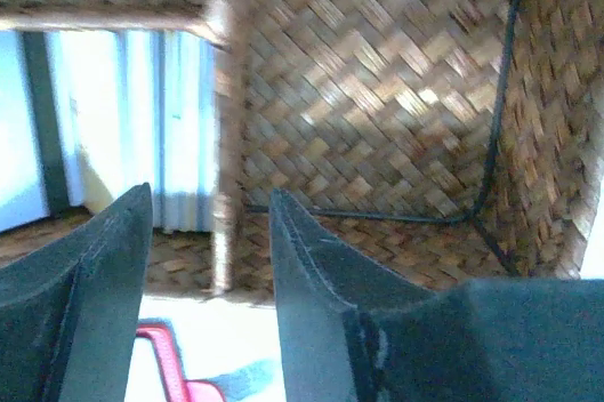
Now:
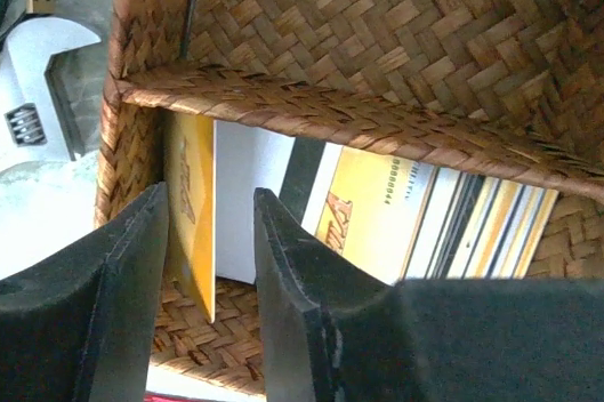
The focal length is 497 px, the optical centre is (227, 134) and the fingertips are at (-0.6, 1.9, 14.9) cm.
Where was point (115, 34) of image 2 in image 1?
out of view
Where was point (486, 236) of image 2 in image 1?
[186, 101]
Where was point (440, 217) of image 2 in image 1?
[146, 92]
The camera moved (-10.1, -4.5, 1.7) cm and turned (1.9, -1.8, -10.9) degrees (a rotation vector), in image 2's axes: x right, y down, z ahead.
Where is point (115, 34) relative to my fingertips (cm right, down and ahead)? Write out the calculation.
In image 1: out of view, so can't triangulate
Depth by eye: about 14.9 cm
Right of the camera = (x - centre x) * depth / focal length = (115 - 227) * 14.9 / 497 = -3.4 cm
Down from the camera = (y - centre y) * depth / focal length = (34 - 134) * 14.9 / 497 = -3.0 cm
Offset = (right, down, depth) - fingertips = (-3.4, -3.0, 14.9) - (-0.6, 1.9, 14.9) = (-2.8, -4.9, 0.0) cm
Between the fingers? no
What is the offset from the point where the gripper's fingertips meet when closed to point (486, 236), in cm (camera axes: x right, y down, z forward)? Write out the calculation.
In image 1: (186, 101)
Lens distortion: small
With the camera's turn undone = (186, 101) rotated by (-1.9, 1.8, 10.9) degrees = (207, 112)
Parallax in x = 207 - 486 = -279 px
Pixels from centre = 207 - 227 = -20 px
Depth = (focal length * move right - pixels from centre * move ahead) / parallax = (497 * (-10.1) - (-20) * 1.7) / (-279) = (-5019.7 - (-34)) / (-279) = -4985.7 / (-279) = 17.9 cm
Right of the camera = (x - centre x) * depth / focal length = (486 - 227) * 17.9 / 497 = 9.3 cm
Down from the camera = (y - centre y) * depth / focal length = (236 - 134) * 17.9 / 497 = 3.7 cm
Offset = (right, down, depth) - fingertips = (9.3, 3.7, 17.9) - (-0.6, 1.9, 14.9) = (9.9, 1.8, 3.0) cm
Between the fingers? no
